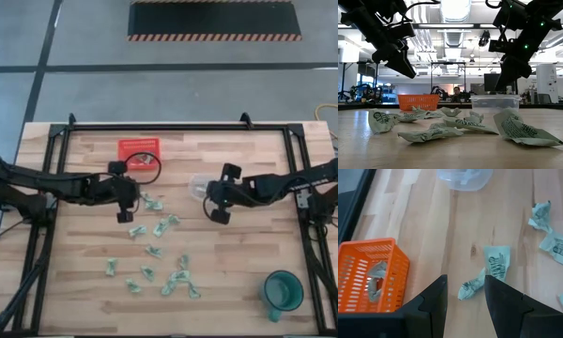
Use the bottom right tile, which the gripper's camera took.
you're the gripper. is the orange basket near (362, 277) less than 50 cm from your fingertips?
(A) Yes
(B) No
(A) Yes
